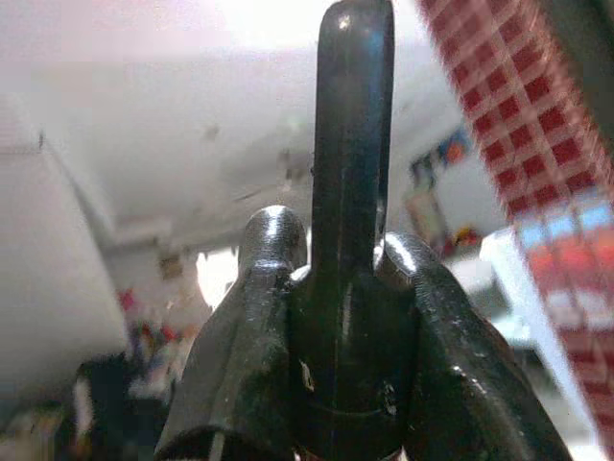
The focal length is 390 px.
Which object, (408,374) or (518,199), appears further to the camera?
(518,199)

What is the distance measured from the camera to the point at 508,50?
58.3 cm

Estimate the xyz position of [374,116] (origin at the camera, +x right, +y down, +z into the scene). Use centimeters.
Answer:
(1.1, -1.8, 6.2)

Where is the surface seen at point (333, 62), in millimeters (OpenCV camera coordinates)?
(4, -26, 62)

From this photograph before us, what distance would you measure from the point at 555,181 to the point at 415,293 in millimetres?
614

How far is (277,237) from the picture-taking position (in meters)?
0.090

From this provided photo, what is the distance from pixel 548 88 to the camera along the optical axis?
0.550 m

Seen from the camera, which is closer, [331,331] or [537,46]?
[331,331]

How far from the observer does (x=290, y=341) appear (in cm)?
6.5

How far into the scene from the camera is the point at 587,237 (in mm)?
543

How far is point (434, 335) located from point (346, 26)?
0.166 ft

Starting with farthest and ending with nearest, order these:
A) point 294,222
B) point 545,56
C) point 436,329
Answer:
point 545,56 → point 294,222 → point 436,329

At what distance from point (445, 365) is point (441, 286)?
15 millimetres

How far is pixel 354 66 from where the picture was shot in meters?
0.062

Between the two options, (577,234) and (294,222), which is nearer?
(294,222)

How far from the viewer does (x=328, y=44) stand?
0.063 metres

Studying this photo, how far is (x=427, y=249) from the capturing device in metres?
0.082

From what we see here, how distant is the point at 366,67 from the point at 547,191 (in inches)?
24.81

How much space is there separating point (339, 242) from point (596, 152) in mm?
604

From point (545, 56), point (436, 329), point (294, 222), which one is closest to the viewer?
point (436, 329)

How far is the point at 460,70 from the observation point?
67.0cm

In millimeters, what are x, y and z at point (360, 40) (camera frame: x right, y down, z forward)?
(8, -30, 61)
